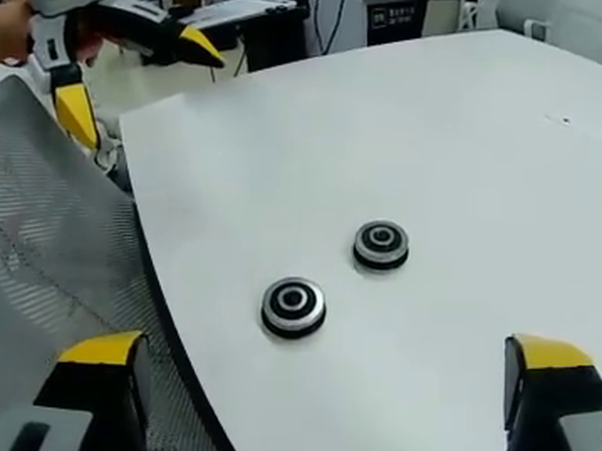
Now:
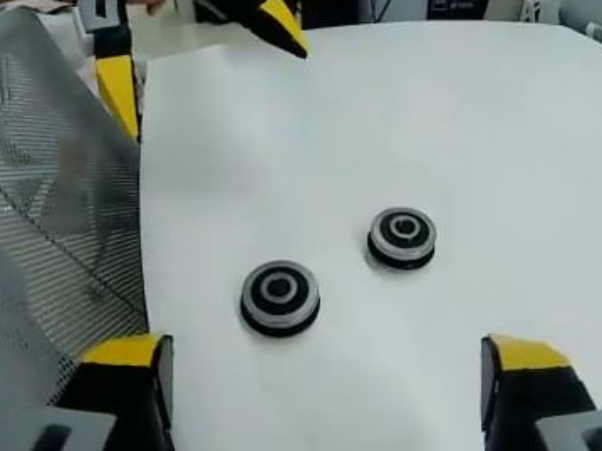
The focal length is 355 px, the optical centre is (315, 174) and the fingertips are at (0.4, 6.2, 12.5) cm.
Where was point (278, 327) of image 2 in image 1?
[294, 329]
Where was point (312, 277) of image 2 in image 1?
[317, 287]
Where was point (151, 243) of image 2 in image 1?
[166, 278]
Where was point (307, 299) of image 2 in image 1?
[316, 305]
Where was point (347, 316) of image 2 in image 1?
[347, 315]
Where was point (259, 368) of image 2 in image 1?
[284, 364]
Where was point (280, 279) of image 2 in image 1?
[292, 291]
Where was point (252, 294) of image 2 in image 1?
[271, 305]
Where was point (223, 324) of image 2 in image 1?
[247, 331]
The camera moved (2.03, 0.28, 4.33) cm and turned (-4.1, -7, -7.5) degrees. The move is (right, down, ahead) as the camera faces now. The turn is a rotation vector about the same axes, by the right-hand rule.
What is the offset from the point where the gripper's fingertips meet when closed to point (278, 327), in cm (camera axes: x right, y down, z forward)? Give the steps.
Match in image 1: (294, 329)
Lens distortion: small
With the camera's turn undone = (294, 329) rotated by (4.1, 7, 7.5) degrees = (319, 298)
Disparity in x = 319 - 278 = 41 px
Pixels from centre = 319 - 315 = 4 px
Depth = (focal length × move right - pixels from centre × move ahead) / disparity = (355 × 2.03 - 4 × 4.33) / 41 = (720.65 - 17.32) / 41 = 703.33 / 41 = 17.2 cm
Right of the camera ≈ -1.9 cm
Down from the camera ≈ 8.0 cm
Offset = (right, down, depth) - fingertips = (-1.9, 8.0, 17.2) - (0.4, 6.2, 12.5) = (-2.3, 1.8, 4.7) cm
If I closed now, would that point be between the fingertips? no
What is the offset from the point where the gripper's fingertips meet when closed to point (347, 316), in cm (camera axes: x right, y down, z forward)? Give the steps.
Match in image 1: (347, 315)
Lens distortion: small
With the camera's turn undone = (347, 315) rotated by (4.1, 7, 7.5) degrees = (373, 294)
Disparity in x = 373 - 347 = 26 px
Pixels from centre = 373 - 315 = 58 px
Depth = (focal length × move right - pixels from centre × move ahead) / disparity = (355 × 2.03 - 58 × 4.33) / 26 = (720.65 - 251.14) / 26 = 469.51 / 26 = 18.1 cm
Right of the camera ≈ 1.7 cm
Down from the camera ≈ 7.7 cm
Offset = (right, down, depth) - fingertips = (1.7, 7.7, 18.1) - (0.4, 6.2, 12.5) = (1.3, 1.5, 5.6) cm
If I closed now, would that point be between the fingertips? no
